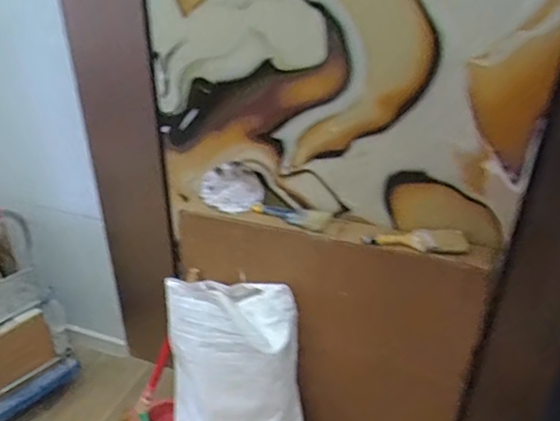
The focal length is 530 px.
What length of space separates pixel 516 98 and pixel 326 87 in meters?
0.409

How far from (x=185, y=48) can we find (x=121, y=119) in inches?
12.56

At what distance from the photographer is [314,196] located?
4.507 ft

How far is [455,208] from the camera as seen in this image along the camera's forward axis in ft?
4.150

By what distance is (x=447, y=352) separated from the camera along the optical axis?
4.527ft

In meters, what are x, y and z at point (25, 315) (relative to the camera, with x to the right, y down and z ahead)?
(-0.832, 0.342, 1.663)

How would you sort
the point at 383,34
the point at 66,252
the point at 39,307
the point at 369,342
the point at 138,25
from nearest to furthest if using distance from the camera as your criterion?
the point at 383,34 → the point at 138,25 → the point at 369,342 → the point at 39,307 → the point at 66,252

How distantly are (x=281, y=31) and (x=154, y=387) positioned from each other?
3.574 feet

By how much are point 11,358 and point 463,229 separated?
4.670ft

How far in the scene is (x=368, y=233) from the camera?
1.361 metres

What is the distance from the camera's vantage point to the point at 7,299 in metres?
1.616

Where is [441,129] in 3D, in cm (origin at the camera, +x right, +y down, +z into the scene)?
(35.0, -17.2, 117.8)

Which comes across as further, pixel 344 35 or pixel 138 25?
pixel 138 25

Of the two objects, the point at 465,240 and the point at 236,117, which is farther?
the point at 236,117

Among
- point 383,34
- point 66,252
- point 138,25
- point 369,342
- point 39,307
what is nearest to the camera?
point 383,34

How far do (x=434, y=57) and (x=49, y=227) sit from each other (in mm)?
1433

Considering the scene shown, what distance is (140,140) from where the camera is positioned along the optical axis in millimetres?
1531

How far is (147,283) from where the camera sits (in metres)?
1.782

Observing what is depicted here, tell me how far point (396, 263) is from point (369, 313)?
237 mm

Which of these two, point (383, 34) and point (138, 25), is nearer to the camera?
point (383, 34)

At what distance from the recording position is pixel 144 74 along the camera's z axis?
1427mm

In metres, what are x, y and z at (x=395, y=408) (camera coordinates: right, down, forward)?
(0.364, 0.623, 1.618)

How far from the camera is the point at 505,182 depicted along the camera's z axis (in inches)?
46.68
